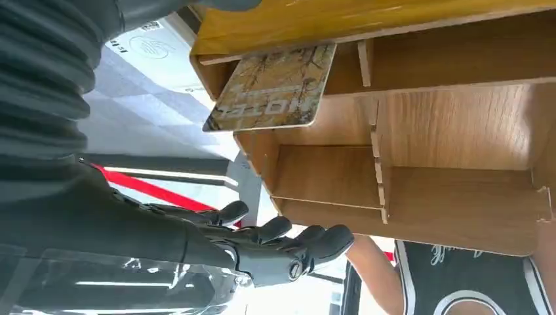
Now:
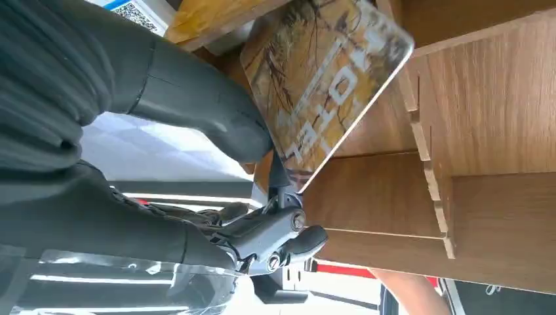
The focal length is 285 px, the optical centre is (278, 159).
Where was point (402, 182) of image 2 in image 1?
[356, 169]
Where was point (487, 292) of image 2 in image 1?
[432, 263]
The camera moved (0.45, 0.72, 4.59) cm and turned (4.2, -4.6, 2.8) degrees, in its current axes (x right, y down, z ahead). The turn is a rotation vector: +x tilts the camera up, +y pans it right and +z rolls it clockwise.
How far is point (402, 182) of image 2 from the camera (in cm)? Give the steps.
Same point in image 1: (356, 169)
Lens distortion: small
Without the rotation = (356, 169) rotated by (-4.2, 4.6, -2.8) degrees = (383, 186)
Parallax in x = 383 − 402 = -19 px
Pixels from centre = 383 − 278 = 105 px
Depth = (focal length × move right − pixels from centre × move ahead) / parallax = (285 × 0.45 − 105 × 4.59) / (-19) = (128.25 − 481.95) / (-19) = -353.7 / (-19) = 18.6 cm
